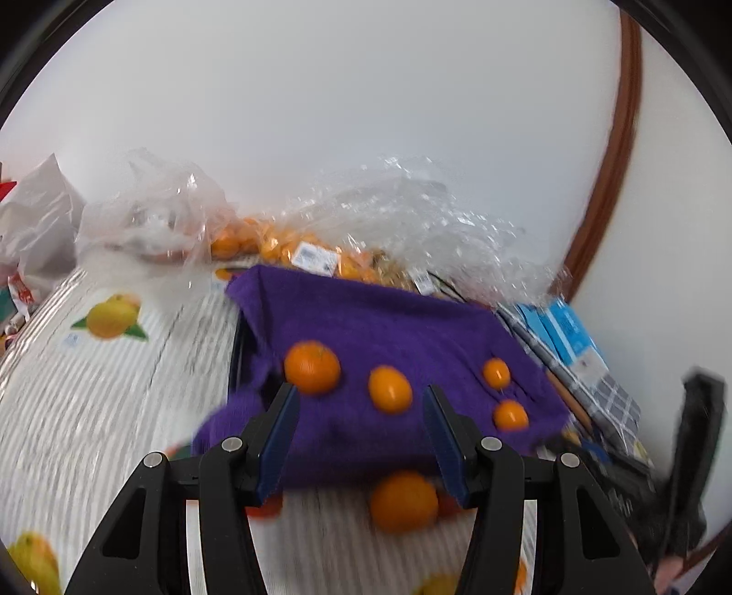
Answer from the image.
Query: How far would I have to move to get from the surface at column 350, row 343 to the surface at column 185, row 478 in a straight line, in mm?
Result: 218 mm
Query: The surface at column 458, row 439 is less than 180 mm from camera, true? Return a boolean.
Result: true
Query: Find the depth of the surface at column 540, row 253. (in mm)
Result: 583 mm
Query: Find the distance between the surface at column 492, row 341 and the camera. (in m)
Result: 0.351 m
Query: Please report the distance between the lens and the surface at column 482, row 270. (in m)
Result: 0.493 m
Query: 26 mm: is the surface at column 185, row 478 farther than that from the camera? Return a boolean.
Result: true
